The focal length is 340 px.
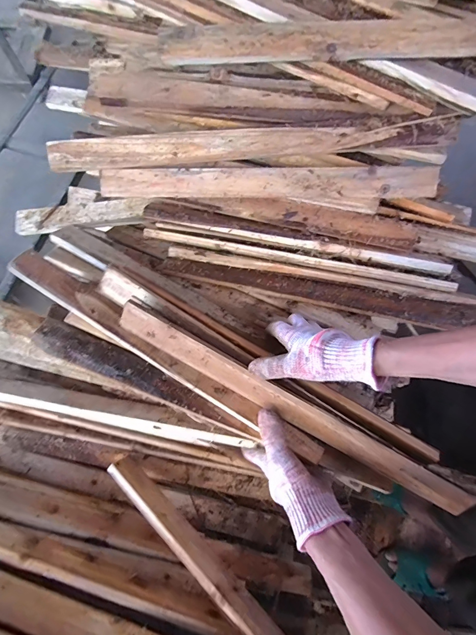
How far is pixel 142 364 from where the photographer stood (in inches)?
18.20

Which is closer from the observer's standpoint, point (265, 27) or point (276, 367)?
point (276, 367)

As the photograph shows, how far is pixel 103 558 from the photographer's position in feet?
1.51

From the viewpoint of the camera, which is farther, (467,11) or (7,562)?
(467,11)

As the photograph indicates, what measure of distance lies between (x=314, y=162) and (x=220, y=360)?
34.7cm

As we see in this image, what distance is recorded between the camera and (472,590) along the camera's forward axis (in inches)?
28.42

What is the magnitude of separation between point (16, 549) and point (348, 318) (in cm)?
54.6

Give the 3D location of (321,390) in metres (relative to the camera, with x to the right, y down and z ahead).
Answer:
(0.110, 0.097, 0.451)

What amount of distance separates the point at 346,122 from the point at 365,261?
8.15 inches

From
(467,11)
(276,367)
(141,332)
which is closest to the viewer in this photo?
(276,367)

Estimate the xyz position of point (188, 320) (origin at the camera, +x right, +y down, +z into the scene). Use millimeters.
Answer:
(-67, 4, 455)

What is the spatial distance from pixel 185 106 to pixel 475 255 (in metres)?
0.51

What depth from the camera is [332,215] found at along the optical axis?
52.5 centimetres

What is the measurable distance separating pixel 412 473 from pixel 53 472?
519 millimetres

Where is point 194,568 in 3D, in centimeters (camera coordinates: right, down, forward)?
(-5.7, 32.5, 44.0)

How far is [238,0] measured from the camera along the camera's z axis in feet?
1.55

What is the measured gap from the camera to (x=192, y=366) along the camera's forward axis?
17.76 inches

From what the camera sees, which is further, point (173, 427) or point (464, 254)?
point (464, 254)

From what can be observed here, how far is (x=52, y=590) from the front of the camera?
16.60 inches

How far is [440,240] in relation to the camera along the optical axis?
0.55 metres

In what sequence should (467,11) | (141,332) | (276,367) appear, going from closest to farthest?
(276,367) < (141,332) < (467,11)

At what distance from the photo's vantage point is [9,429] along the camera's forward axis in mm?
526

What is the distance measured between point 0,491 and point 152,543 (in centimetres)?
24.1
